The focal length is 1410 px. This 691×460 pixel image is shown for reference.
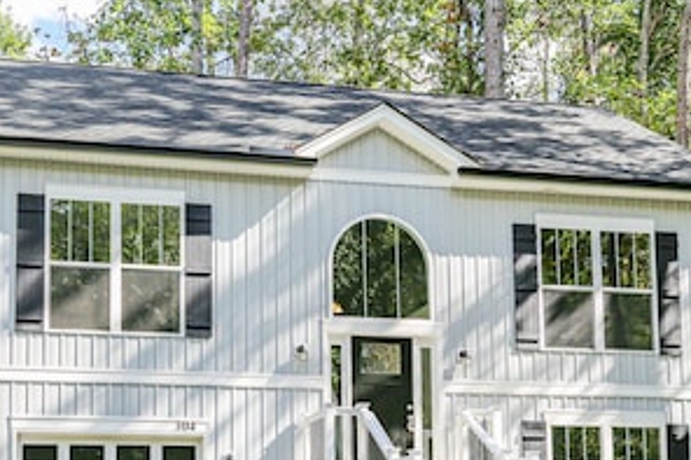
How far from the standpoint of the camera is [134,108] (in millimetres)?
16778

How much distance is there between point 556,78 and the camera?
34.0 metres

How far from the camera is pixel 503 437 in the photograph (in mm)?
16342

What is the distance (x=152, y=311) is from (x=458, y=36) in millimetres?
17126

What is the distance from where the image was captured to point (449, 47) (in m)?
30.4

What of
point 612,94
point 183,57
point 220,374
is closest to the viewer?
point 220,374

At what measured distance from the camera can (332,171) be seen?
16.4 m

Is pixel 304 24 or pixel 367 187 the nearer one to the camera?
pixel 367 187

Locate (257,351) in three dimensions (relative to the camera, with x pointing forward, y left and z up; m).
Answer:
(15.69, 0.98, -1.35)

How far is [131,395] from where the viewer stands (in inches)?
594

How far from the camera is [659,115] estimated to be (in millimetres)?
26099

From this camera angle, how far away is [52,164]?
15.2 metres

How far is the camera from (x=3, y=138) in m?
14.8

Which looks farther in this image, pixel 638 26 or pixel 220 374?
pixel 638 26

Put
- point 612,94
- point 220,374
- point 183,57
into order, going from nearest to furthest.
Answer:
point 220,374 < point 612,94 < point 183,57

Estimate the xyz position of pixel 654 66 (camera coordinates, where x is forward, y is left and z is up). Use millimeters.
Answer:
(30085, -6541, 3454)

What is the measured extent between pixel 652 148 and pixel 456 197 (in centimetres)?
338

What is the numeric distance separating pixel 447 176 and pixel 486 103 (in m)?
3.50

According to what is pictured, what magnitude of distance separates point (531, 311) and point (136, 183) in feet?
16.2

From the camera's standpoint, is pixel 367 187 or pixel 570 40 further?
pixel 570 40

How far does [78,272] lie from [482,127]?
6.01m

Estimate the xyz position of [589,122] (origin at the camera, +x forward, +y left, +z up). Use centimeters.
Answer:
(1964, -337, 148)

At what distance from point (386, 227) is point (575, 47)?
60.2 ft
